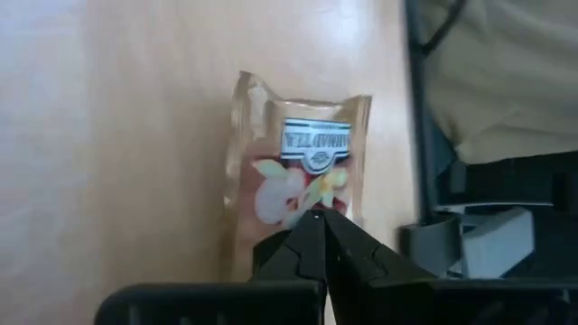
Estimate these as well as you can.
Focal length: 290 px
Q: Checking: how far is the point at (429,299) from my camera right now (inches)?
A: 1.4
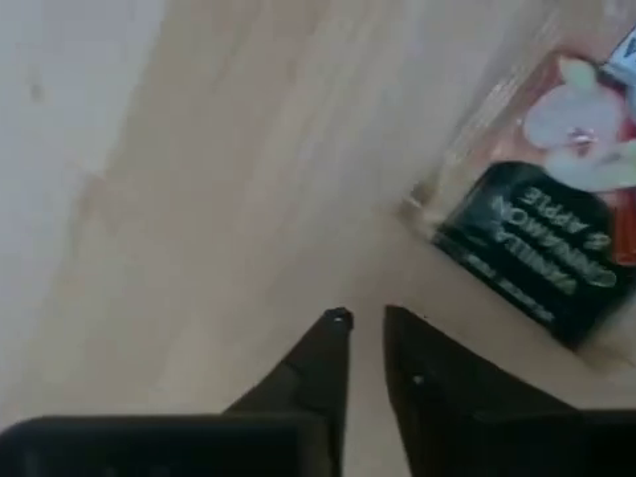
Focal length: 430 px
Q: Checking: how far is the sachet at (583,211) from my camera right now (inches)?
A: 3.9
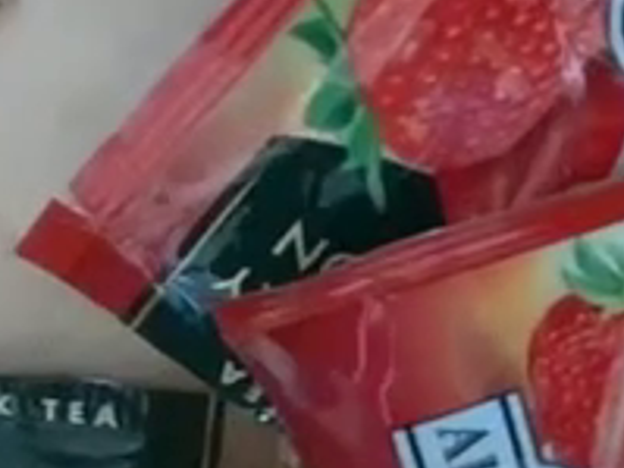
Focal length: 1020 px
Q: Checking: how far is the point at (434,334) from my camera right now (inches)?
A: 3.4
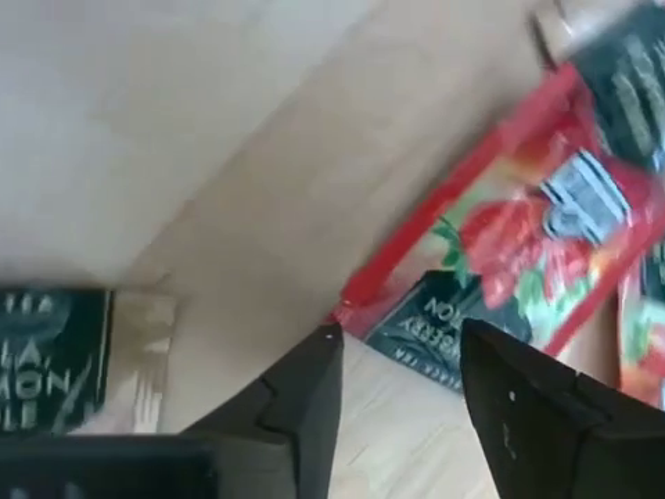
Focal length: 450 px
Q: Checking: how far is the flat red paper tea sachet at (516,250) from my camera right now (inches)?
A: 4.1
